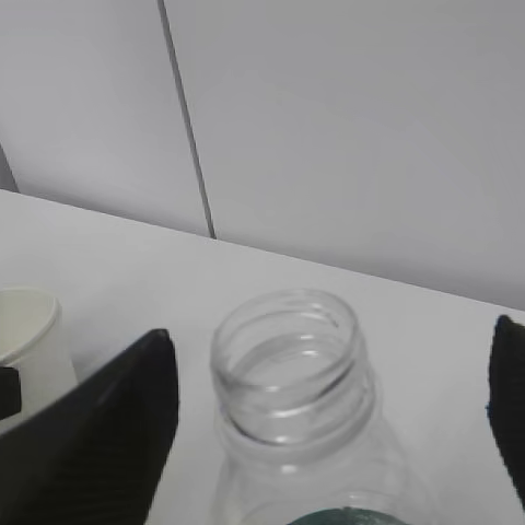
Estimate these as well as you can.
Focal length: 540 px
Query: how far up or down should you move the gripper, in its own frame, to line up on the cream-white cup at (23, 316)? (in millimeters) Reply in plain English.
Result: The TCP, moving up or down in gripper coordinates to center on the cream-white cup at (23, 316), needs to go 85 millimeters down.
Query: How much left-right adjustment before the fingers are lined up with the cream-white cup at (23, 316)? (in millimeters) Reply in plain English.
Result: The sideways correction needed to align the end effector with the cream-white cup at (23, 316) is 166 millimeters left.
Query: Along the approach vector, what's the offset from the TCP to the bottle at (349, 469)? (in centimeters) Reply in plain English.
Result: The bottle at (349, 469) lies ahead of the gripper tips, along the gripper axis, by 10.4 centimeters.
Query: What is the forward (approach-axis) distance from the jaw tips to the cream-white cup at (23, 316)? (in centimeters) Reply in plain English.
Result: Ignoring sideways offset, the cream-white cup at (23, 316) is ahead of the fingertips along the approach axis by 15.7 centimeters.
